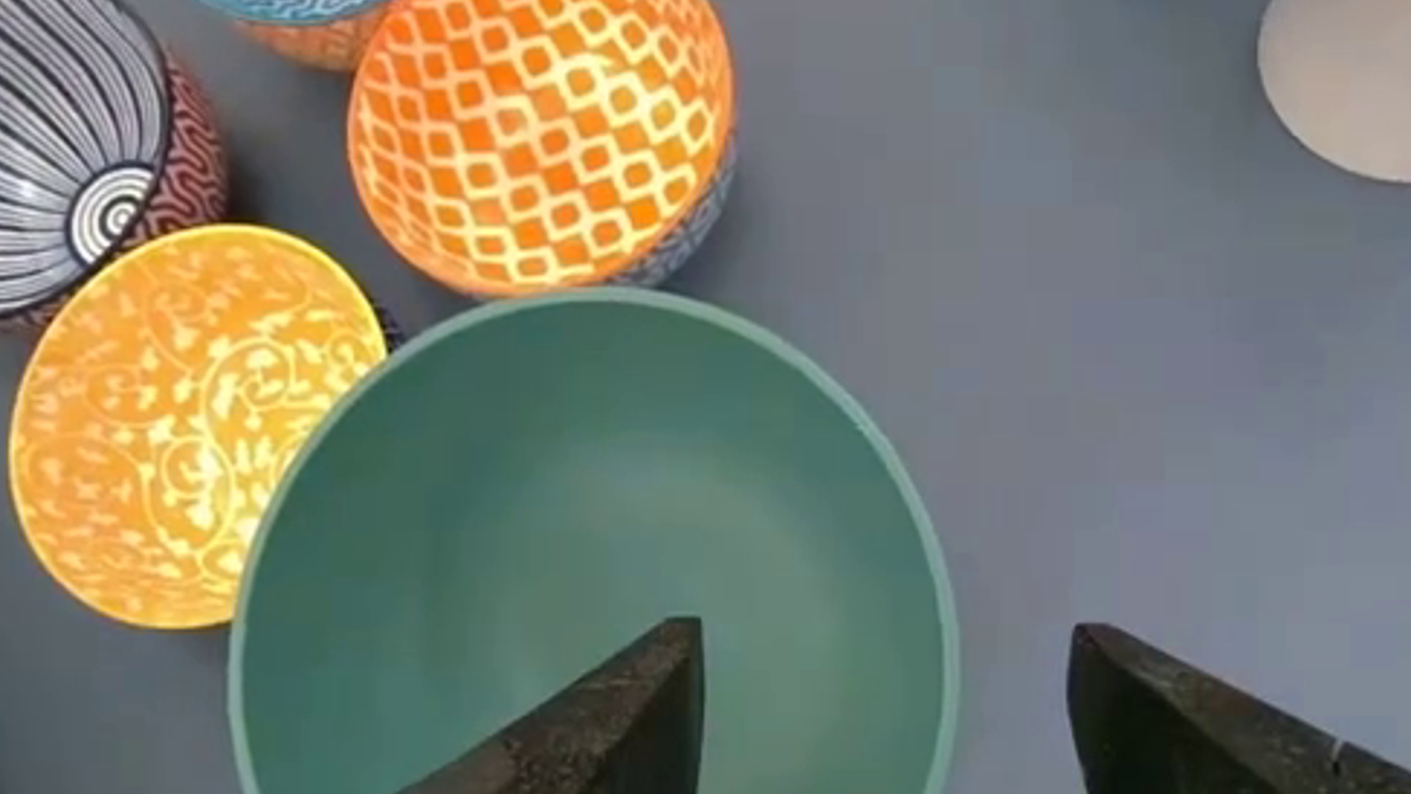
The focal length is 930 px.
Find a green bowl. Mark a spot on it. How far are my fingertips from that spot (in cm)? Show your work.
Where the fingertips would meet: pixel (891, 658), depth ≈ 10.9 cm
Green bowl: pixel (598, 467), depth ≈ 23.8 cm
Forward = object depth - fingertip depth = 23.8 - 10.9 = 12.9 cm
Right of the fingertips ≈ -6.2 cm
Down from the fingertips ≈ -2.7 cm
Total distance = √(forward² + right² + down²) = √(12.9² + (-6.2)² + (-2.7)²) = 14.6 cm
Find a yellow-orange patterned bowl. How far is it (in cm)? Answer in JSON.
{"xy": [210, 346], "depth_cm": 30.8}
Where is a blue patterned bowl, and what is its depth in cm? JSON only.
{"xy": [44, 137], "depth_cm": 36.1}
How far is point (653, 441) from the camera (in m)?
0.231
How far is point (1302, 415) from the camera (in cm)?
29.6
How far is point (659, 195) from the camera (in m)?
0.322
